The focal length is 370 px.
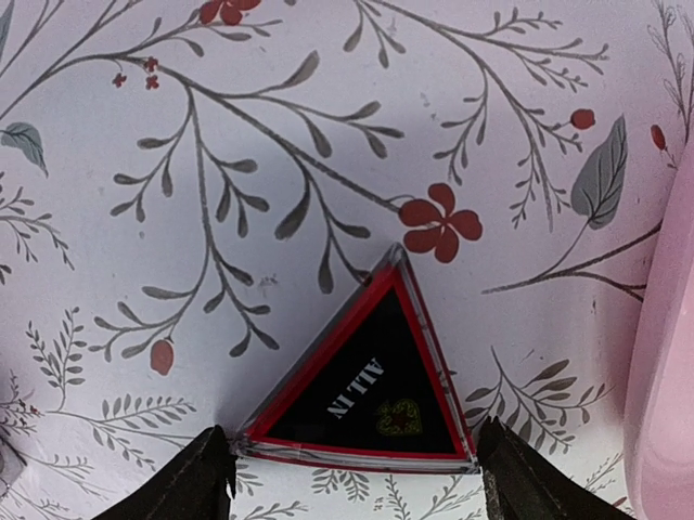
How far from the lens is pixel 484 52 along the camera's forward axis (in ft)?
0.25

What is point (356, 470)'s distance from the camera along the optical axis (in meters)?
0.10

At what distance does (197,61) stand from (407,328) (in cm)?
8.2

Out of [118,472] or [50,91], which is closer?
[50,91]

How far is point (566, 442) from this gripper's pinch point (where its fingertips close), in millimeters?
71

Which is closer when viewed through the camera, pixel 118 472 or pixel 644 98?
pixel 644 98

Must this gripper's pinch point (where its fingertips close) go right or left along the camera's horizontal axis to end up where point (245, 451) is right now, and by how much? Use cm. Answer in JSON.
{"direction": "left", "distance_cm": 3.1}

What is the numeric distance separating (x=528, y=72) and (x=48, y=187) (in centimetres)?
13.3

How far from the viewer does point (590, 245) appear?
8.5cm

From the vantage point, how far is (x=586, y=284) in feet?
0.28

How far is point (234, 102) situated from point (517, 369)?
99mm

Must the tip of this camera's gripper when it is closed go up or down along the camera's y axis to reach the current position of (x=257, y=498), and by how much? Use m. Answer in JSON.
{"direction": "down", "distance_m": 0.025}

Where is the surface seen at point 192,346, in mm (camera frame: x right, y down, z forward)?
(-40, 23, 88)

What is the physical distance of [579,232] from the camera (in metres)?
0.08

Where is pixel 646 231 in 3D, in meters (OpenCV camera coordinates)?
(0.088, -0.008, 0.084)

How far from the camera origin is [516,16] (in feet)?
0.24

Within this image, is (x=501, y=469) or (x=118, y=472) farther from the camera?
(x=118, y=472)

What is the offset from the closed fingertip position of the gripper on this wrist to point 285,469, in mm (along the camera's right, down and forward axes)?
(-20, 10, 2)

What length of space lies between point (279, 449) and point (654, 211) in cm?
12.8

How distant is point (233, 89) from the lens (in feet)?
0.25

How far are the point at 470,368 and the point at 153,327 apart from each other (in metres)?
0.08

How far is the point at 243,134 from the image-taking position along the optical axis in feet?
0.26

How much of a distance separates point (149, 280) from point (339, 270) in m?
0.05

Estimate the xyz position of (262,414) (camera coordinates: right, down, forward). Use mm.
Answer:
(-23, 42, 91)

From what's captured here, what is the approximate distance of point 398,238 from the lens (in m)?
0.08
